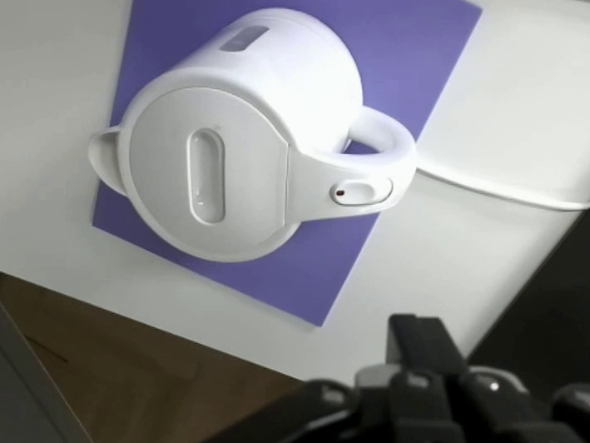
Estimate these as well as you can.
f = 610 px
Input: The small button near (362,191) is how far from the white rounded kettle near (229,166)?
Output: 3.1 inches
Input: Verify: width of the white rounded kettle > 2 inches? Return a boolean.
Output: true
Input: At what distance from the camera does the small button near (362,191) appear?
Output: 14.1 inches
